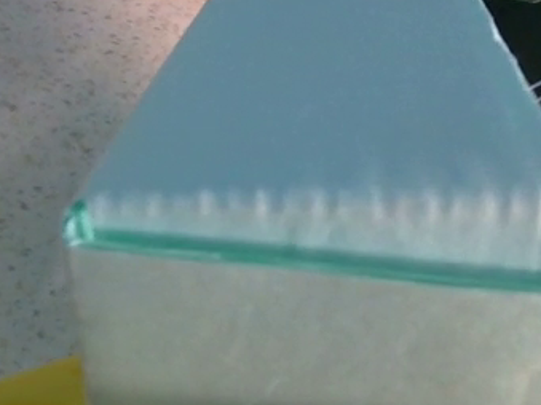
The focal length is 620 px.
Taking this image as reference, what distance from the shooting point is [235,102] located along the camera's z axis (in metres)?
0.060

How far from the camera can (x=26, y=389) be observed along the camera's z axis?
0.075 meters

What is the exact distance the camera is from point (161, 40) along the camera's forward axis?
0.337 meters

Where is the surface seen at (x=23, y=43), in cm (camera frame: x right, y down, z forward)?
(-10.9, -7.0, 27.2)

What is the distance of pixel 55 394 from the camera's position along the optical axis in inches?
2.93

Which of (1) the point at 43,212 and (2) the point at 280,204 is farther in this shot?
(1) the point at 43,212

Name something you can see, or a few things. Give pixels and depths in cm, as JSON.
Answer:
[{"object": "box", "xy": [323, 158], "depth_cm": 5.2}]

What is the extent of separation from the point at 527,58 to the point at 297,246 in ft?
2.340

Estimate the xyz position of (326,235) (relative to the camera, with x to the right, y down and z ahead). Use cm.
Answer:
(0.4, 0.2, 4.9)

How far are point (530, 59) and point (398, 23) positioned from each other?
0.682 metres

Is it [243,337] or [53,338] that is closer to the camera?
[243,337]

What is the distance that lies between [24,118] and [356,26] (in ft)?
0.714

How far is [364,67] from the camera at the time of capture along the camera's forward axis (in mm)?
65

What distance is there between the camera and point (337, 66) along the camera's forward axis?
0.216 ft

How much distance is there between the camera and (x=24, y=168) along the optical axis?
0.828 ft

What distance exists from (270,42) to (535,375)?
0.045 meters

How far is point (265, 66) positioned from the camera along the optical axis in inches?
2.63
